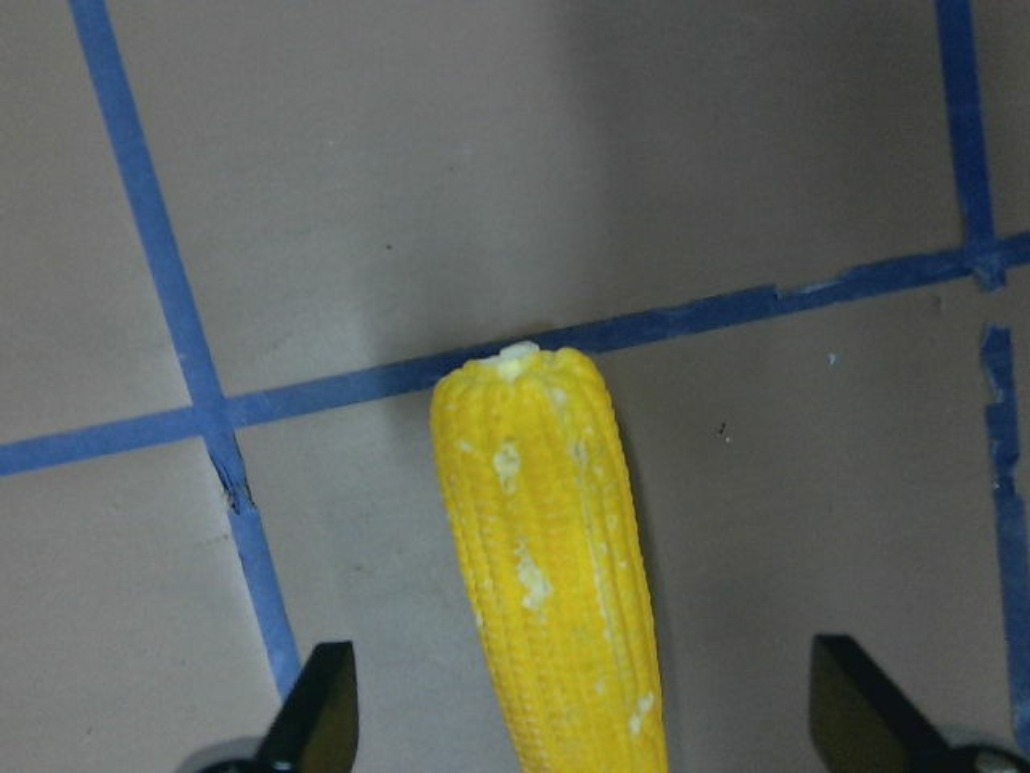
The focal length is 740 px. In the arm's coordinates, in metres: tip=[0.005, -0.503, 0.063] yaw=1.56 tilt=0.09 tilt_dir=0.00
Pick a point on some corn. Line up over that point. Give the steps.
Corn: at (531, 462)
Spot straight below the gripper: (567, 590)
Offset right in the picture ≈ -0.008 m
Offset up in the picture ≈ 0.034 m
Picture right, in the arm's axes = (cos(yaw), sin(yaw)) = (cos(1.56), sin(1.56)) = (0.011, 1.000)
Picture up, in the arm's axes = (-sin(yaw), cos(yaw)) = (-1.000, 0.011)
Move = offset right · picture right + offset up · picture up = -0.008 · (0.011, 1.000) + 0.034 · (-1.000, 0.011) = (-0.034, -0.008) m
New position = tip + move = (0.005, -0.503) + (-0.034, -0.008) = (-0.029, -0.511) m
Length of the move = √((-0.034)² + (-0.008)²) = 0.035 m
Lined up to begin with (within 0.02 m)? 0.035 ≥ 0.02, so no
